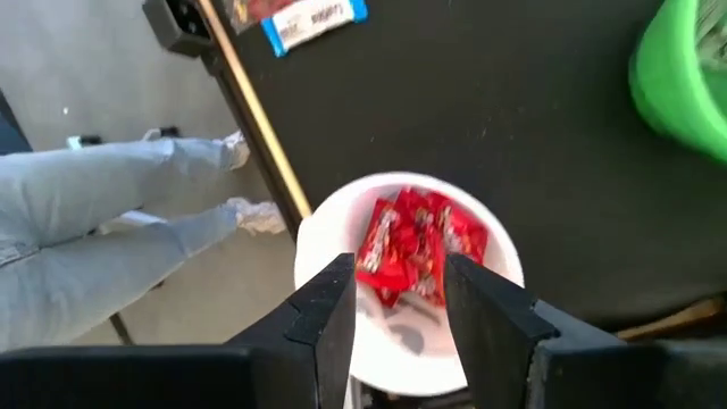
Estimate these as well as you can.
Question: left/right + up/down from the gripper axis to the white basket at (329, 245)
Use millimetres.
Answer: Shift 42 mm to the left and 74 mm down.

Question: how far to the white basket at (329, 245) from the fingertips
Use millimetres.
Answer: Estimated at 180 mm.

